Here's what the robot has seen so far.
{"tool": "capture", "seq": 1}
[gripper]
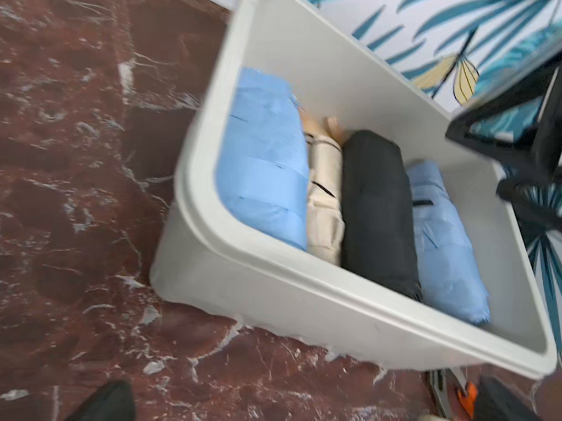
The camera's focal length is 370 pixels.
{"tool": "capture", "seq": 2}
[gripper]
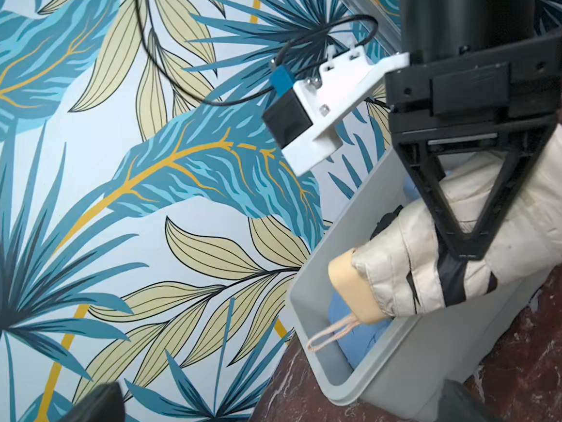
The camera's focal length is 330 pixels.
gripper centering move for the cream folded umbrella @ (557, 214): right: 14 cm / up: 1 cm
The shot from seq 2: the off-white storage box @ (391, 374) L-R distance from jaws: right: 11 cm
